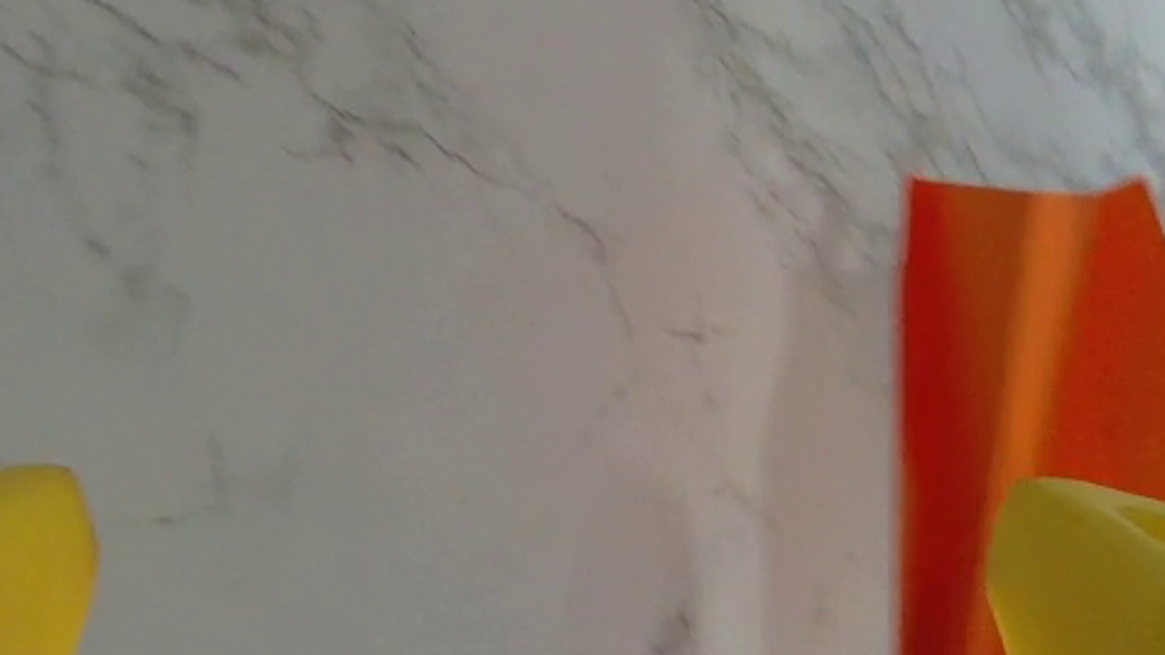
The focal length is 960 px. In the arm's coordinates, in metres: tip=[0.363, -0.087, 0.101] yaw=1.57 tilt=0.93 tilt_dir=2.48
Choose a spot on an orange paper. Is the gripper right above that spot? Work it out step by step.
Orange paper: at (1055, 352)
Where the gripper would land: (209, 463)
Offset right in the picture ~ 0.157 m
Offset up in the picture ~ 0.022 m
Picture right, in the arm's axes = (cos(yaw), sin(yaw)) = (cos(1.57), sin(1.57)) = (0.001, 1.000)
Picture up, in the arm's axes = (-sin(yaw), cos(yaw)) = (-1.000, 0.001)
Move = offset right * picture right + offset up * picture up = 0.157 * (0.001, 1.000) + 0.022 * (-1.000, 0.001) = (-0.022, 0.157) m
Goal = tip + move = (0.363, -0.087) + (-0.022, 0.157) = (0.341, 0.070) m
Distance to move = sqrt((-0.022)**2 + 0.157**2) = 0.159 m
Lined up (within 0.02 m)? 0.159 >= 0.02, so no
